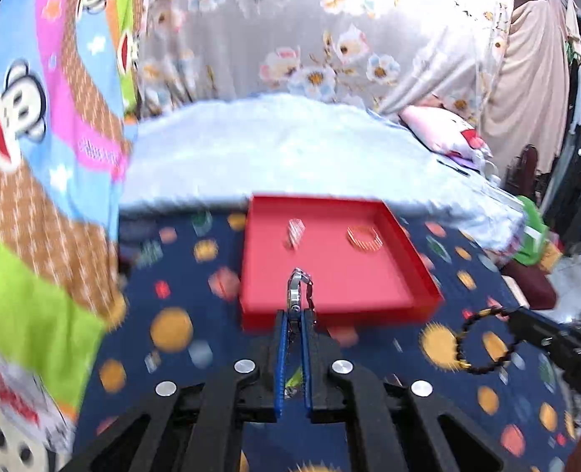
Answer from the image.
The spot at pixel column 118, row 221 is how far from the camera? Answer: 40.0 centimeters
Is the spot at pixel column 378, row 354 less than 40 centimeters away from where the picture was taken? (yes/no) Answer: yes
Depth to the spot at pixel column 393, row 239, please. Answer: 40.7 centimeters
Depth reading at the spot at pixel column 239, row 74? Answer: 96.7 centimeters
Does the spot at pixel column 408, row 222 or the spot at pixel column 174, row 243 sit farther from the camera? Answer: the spot at pixel column 408, row 222
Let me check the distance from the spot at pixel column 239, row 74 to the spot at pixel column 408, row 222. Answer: 95.4 centimeters
